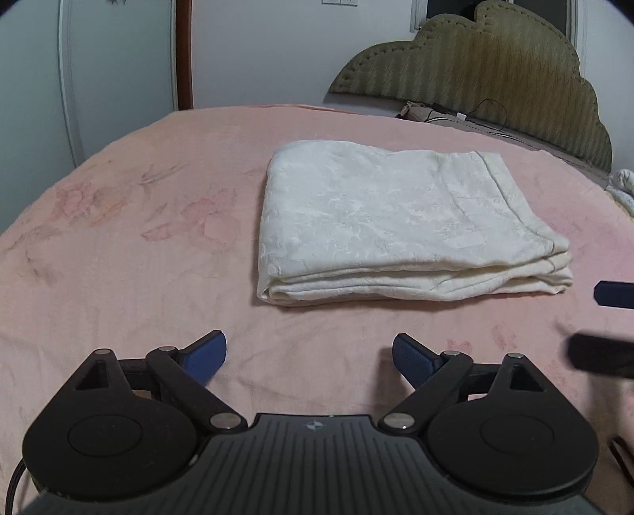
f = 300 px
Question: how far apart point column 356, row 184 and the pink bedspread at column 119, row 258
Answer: Approximately 8.3 inches

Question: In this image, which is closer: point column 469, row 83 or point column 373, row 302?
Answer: Point column 373, row 302

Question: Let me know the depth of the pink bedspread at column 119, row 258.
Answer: Approximately 7.5 inches

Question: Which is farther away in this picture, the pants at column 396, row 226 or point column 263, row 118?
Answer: Point column 263, row 118

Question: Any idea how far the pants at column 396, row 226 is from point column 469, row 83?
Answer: Approximately 57.0 inches

